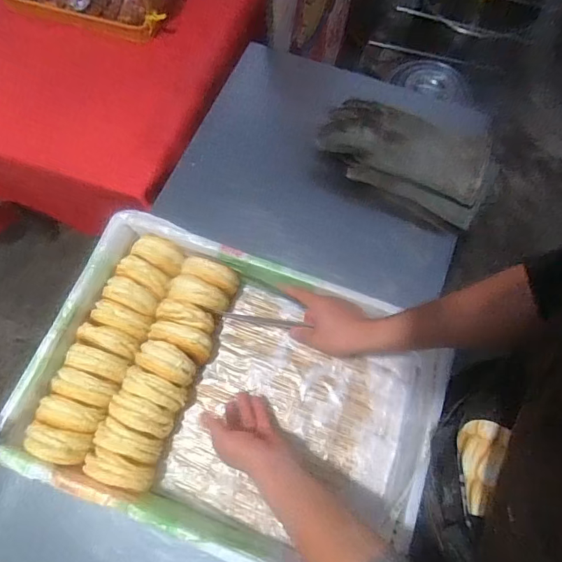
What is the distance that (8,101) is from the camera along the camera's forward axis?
1.10 meters

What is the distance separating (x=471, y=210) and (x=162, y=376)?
646mm

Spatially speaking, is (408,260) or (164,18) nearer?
(408,260)

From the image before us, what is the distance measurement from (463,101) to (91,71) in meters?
1.31

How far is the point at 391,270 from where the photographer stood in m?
0.84

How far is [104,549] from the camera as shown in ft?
2.18

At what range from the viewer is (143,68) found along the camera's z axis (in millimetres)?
1134

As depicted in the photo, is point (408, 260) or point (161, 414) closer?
point (161, 414)

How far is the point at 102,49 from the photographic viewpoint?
1129 millimetres

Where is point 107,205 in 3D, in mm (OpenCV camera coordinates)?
(-454, -199, 1112)

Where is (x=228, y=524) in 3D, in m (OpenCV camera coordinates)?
(-0.080, 0.371, 0.645)

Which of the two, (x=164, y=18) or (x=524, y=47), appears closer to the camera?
(x=164, y=18)

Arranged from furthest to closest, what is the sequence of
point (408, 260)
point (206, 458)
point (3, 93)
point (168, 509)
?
point (3, 93) > point (408, 260) > point (206, 458) > point (168, 509)

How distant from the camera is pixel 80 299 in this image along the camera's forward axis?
68.8cm

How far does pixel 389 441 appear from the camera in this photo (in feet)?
2.31

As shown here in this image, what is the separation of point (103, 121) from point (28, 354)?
37.86 inches

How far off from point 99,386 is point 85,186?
594mm

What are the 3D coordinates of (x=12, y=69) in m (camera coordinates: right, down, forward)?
(-0.719, -0.566, 1.134)

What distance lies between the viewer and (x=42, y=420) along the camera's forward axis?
623mm

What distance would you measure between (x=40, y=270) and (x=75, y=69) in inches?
35.88

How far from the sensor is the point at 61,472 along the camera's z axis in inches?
23.33

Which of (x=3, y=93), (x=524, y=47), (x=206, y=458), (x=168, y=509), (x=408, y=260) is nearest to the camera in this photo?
(x=168, y=509)

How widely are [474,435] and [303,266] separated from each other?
0.49 metres
